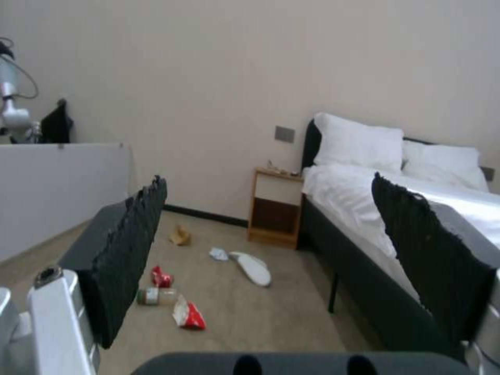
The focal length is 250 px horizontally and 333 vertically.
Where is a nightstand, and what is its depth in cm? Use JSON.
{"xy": [276, 191], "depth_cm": 197.5}
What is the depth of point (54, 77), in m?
2.13
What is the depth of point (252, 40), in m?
2.12
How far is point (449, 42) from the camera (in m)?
2.11
